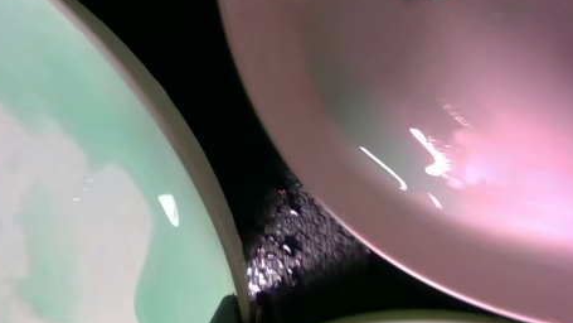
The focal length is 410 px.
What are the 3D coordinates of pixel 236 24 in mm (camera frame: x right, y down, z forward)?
(-12, -33, 99)

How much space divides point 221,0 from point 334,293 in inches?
3.70

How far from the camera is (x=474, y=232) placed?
11.7cm

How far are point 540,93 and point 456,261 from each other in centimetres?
4.7

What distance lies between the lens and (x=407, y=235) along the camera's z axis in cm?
11.5

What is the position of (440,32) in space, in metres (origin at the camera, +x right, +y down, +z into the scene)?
(0.036, -0.030, 0.102)

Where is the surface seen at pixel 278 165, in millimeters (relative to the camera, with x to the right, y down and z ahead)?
(-3, 1, 122)

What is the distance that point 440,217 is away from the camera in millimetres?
117

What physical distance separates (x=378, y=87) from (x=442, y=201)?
0.118 ft

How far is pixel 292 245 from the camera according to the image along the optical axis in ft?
0.425

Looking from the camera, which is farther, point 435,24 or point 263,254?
point 263,254

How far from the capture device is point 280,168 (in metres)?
0.122

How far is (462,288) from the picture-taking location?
4.52 inches

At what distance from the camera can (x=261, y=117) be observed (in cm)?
10.4

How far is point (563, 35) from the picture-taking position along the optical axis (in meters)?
0.099

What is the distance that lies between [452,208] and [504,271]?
2.2cm

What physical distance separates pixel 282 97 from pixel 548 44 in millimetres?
61

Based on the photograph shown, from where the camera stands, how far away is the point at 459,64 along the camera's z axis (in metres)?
0.103

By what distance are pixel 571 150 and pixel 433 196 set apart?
0.032 meters
